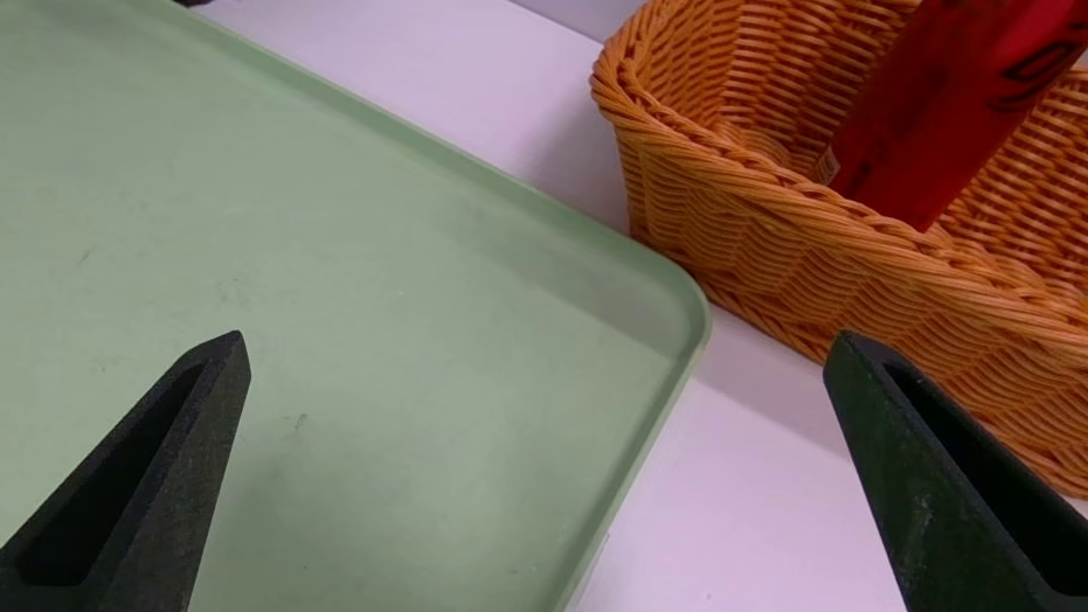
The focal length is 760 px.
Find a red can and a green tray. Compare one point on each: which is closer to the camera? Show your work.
Red can: at (1010, 16), depth ≈ 25.0 cm
Green tray: at (44, 186), depth ≈ 30.9 cm
Comparison: 25.0 < 30.9
Closer to the camera: red can
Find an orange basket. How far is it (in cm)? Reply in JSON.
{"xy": [1041, 299], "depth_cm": 23.4}
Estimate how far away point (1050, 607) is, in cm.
7.0
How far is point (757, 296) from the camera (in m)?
0.317
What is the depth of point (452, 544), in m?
0.246
